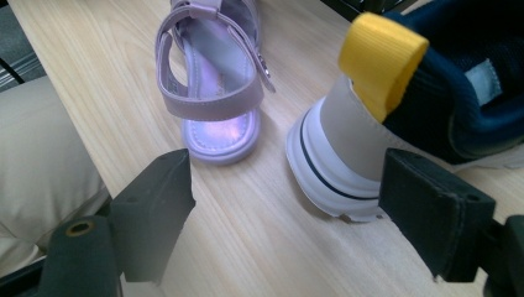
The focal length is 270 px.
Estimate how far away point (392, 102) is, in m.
0.096
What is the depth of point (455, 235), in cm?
6.5
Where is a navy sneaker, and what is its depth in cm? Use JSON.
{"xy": [396, 116], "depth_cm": 10.1}
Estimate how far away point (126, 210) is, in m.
0.066
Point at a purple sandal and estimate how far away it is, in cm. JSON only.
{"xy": [213, 79], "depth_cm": 19.9}
